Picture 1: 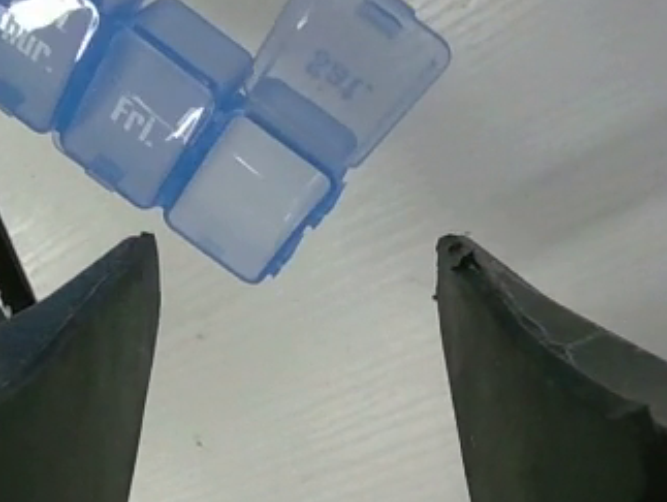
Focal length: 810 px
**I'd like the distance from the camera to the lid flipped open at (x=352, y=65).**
Approximately 15.5 cm.

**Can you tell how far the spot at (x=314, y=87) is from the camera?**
Approximately 15.9 cm.

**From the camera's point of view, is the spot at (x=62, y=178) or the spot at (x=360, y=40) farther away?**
The spot at (x=62, y=178).

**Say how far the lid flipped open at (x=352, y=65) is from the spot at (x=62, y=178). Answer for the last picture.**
Approximately 19.6 cm.

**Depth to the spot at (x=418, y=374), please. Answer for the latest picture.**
Approximately 27.4 cm.

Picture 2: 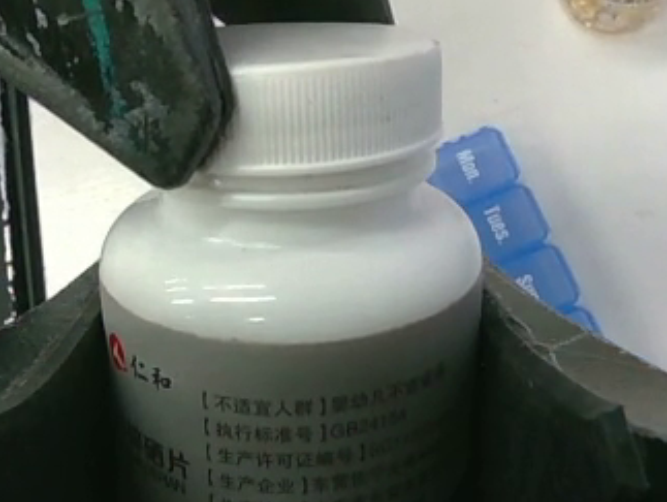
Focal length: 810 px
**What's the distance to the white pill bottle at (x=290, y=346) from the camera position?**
Approximately 8.8 cm.

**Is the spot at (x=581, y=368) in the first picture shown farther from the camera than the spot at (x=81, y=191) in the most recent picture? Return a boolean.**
False

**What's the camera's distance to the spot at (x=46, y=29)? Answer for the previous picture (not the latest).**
Approximately 15.8 cm.

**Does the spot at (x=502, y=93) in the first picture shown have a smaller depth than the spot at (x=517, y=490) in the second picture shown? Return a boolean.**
False

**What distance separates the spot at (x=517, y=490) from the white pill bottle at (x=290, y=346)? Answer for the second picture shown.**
Approximately 3.3 cm.

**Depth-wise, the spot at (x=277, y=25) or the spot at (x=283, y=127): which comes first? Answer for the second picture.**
The spot at (x=283, y=127).

